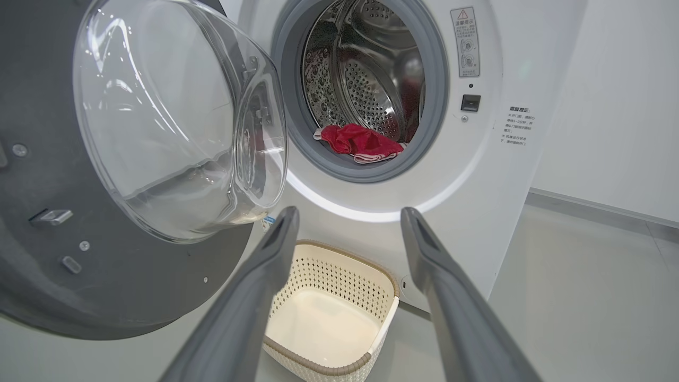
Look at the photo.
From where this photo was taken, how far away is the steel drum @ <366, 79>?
78.1 cm
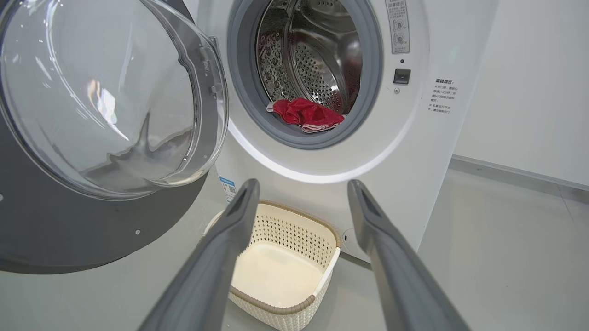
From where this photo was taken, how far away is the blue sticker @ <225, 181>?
69.9 cm
